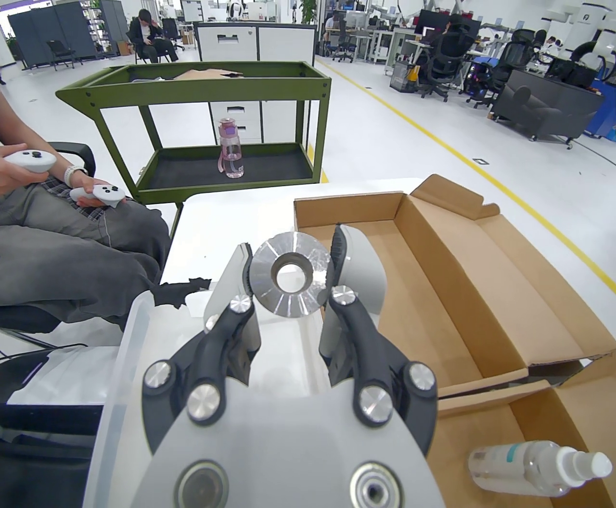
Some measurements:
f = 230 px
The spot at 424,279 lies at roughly 1.2 feet from the camera.
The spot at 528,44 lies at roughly 7.6 feet from the camera.
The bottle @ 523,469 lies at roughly 0.5 feet from the camera.
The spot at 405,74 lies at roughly 11.3 feet from the camera.
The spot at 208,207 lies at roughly 1.7 feet from the camera.
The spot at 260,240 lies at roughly 1.5 feet from the camera.
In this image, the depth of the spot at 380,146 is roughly 7.0 feet.
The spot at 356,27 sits 15.2 feet from the camera.
